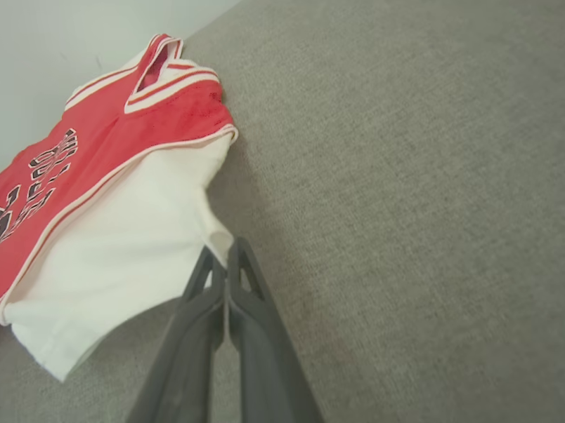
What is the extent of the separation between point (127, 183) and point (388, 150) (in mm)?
136

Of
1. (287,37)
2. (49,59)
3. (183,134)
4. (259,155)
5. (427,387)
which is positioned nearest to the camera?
(427,387)

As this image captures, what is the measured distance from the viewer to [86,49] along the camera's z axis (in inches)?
19.15

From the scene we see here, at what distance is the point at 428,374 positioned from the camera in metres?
0.113

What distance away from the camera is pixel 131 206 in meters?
0.173

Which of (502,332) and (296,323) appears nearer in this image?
(502,332)

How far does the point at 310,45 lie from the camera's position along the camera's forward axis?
0.231 metres

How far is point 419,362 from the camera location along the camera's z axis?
4.54 inches

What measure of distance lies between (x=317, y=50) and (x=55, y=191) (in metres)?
0.204

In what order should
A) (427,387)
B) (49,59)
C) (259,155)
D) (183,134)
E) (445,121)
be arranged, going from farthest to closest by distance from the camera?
(49,59), (183,134), (259,155), (445,121), (427,387)

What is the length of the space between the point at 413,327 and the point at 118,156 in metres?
0.200

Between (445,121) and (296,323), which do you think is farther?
(445,121)

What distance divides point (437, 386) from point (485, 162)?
86 millimetres

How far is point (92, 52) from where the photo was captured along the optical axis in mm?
491

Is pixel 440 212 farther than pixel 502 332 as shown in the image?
Yes

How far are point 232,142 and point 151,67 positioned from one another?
0.177 m

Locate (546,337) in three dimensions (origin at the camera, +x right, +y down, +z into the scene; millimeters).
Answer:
(78, 38, 107)

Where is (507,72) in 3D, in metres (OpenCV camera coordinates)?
(0.095, -0.059, 0.162)

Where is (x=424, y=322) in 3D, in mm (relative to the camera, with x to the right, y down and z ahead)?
(48, 38, 122)

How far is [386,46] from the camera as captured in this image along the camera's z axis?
20.1 cm

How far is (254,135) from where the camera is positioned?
20.4 centimetres

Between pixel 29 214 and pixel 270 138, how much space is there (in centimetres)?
18.6

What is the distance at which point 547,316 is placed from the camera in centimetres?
11.0
